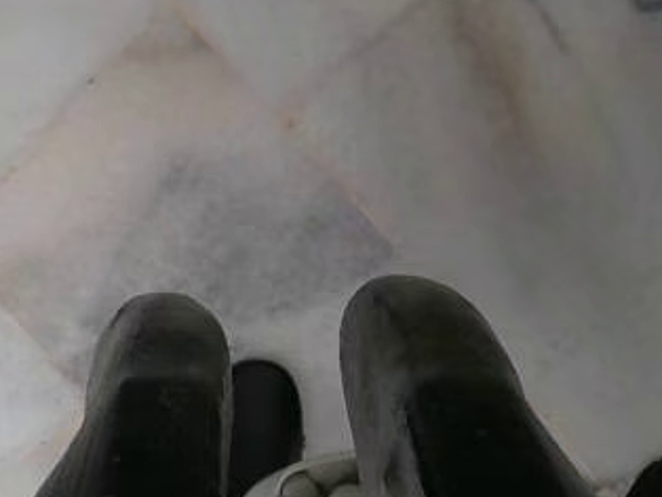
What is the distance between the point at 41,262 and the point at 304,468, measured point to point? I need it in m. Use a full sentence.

The direct distance between the point at 41,262 and the point at 304,468 works out to 0.376m.

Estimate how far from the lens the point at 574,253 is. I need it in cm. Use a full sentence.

Along the camera's viewing axis, the point at 574,253 is 67.7cm out.

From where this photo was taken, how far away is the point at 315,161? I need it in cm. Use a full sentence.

The point at 315,161 appears at a camera distance of 65.1cm.

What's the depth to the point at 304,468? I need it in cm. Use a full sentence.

The distance from the camera to the point at 304,468 is 31.6cm.

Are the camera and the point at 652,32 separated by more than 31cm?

Yes

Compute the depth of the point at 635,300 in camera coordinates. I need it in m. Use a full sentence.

The depth of the point at 635,300 is 0.680m.

